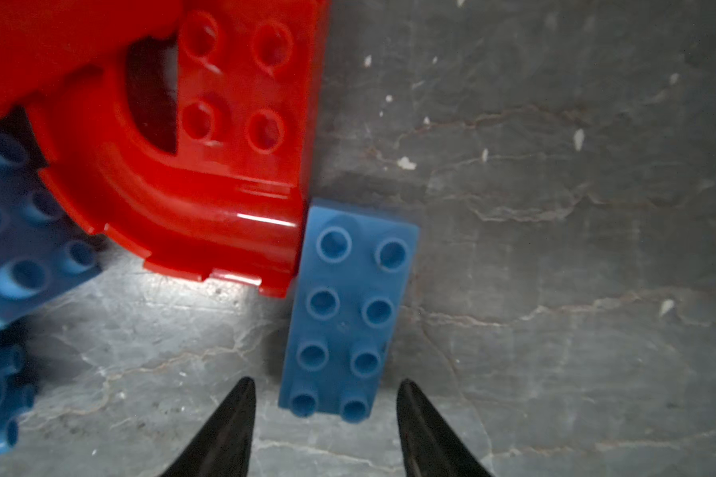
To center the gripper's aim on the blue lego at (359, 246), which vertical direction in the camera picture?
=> up
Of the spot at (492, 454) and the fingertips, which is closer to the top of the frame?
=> the fingertips
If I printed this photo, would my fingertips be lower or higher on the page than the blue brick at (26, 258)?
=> lower
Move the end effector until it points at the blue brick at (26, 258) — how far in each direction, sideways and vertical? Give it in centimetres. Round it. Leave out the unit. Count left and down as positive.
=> [+8, -5]
